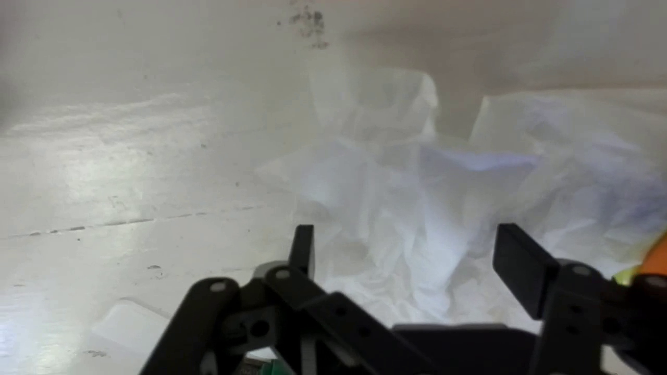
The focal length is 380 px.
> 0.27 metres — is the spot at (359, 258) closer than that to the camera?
yep
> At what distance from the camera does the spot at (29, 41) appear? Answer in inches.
4.9 inches.
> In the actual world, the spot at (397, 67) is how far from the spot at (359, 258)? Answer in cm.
They're about 8.6 centimetres apart.
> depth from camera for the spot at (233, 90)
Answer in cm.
Roughly 13.4 centimetres.
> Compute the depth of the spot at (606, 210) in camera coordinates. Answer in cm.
15.0 centimetres.
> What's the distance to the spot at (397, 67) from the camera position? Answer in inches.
Maybe 5.1 inches.
